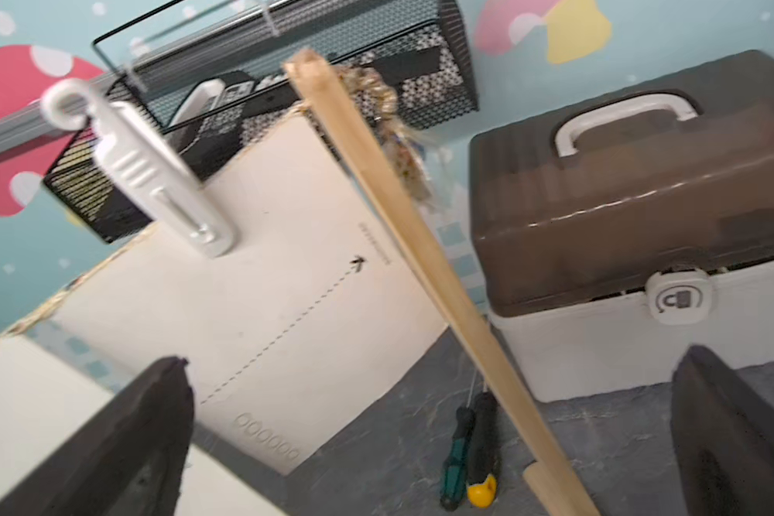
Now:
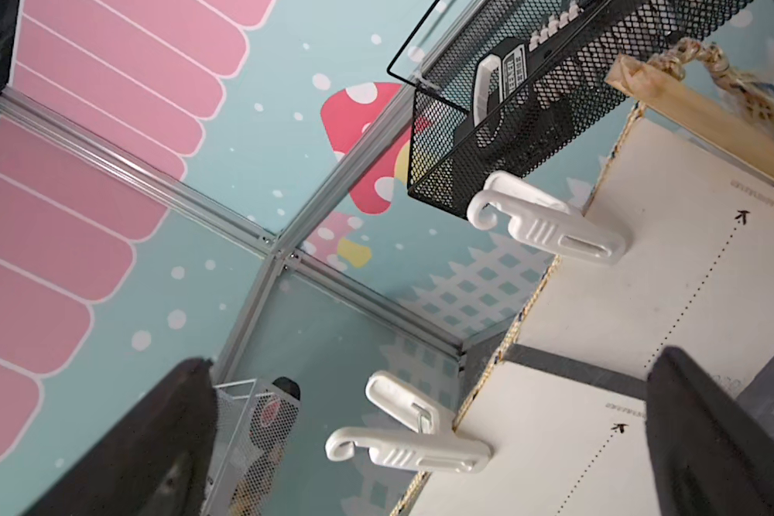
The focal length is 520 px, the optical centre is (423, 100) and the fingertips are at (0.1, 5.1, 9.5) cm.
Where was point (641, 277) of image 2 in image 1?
[236, 287]
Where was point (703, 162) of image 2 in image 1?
[341, 189]
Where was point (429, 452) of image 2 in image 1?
out of view
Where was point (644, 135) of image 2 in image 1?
[295, 132]
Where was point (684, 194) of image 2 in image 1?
[311, 214]
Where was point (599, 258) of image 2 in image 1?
[195, 241]
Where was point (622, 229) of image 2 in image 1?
[235, 222]
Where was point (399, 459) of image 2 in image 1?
out of view
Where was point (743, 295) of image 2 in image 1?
[330, 349]
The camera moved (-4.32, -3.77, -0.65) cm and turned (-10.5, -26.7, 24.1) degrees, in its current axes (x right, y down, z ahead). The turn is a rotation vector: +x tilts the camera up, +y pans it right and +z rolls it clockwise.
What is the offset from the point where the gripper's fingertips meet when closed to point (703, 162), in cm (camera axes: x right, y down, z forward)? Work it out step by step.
Same point in image 1: (341, 189)
Lens distortion: small
Without the rotation = (341, 189) rotated by (10.5, 26.7, -24.1) degrees = (607, 70)
Parallax in x = 607 - 703 = -96 px
Pixels from centre = 607 - 423 = 184 px
Depth = (focal length * move right - pixels from centre * move ahead) / parallax = (520 * (-4.32) - 184 * (-0.65)) / (-96) = (-2246.4 - (-119.6)) / (-96) = -2126.8 / (-96) = 22.2 cm
Right of the camera: about 12.0 cm
Down from the camera: about 2.4 cm
From the fingertips = (right, down, depth) - fingertips = (12.0, 2.4, 22.2) - (0.1, 5.1, 9.5) = (11.9, -2.7, 12.7) cm
Is that point where the fingertips would close? no
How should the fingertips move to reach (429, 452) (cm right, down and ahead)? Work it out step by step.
Same point in image 1: out of view, so can't triangulate
Depth by eye: about 20.7 cm
Right of the camera: about 0.2 cm
Down from the camera: about 13.1 cm
From the fingertips = (right, down, depth) - fingertips = (0.2, 13.1, 20.7) - (0.1, 5.1, 9.5) = (0.1, 8.0, 11.2) cm
Is that point where the fingertips would close? no
